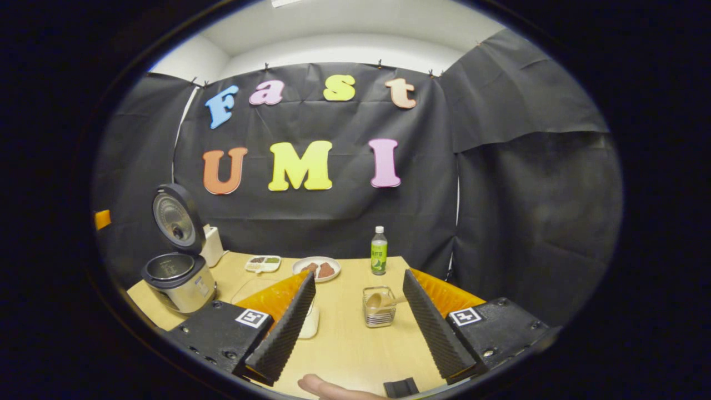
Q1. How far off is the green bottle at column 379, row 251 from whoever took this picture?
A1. 0.646 m

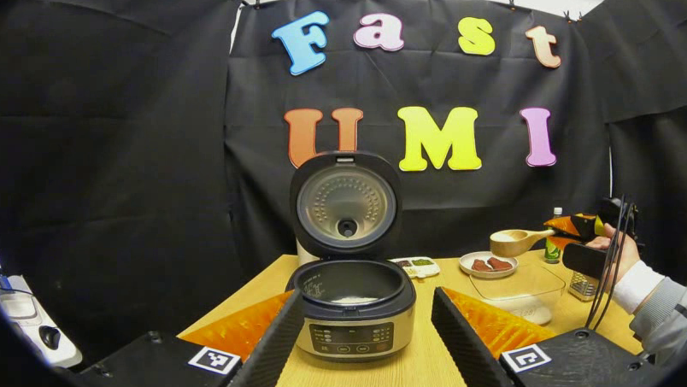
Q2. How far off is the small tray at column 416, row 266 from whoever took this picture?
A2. 0.831 m

